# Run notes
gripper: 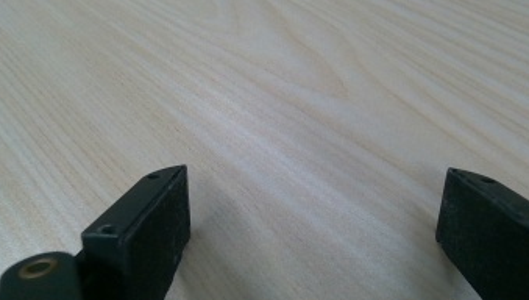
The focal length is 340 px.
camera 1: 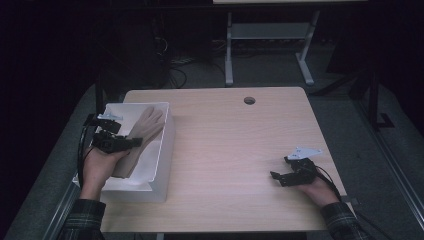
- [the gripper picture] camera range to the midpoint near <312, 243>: 10.4cm.
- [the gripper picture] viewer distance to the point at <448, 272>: 9.8cm.
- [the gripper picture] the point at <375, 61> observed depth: 14.1cm.
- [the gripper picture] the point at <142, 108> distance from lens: 13.3cm.
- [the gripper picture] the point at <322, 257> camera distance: 10.2cm.
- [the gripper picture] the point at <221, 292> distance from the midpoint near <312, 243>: 3.1cm.
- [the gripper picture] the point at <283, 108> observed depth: 13.0cm.
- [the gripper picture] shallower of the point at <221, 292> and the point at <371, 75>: The point at <221, 292>.
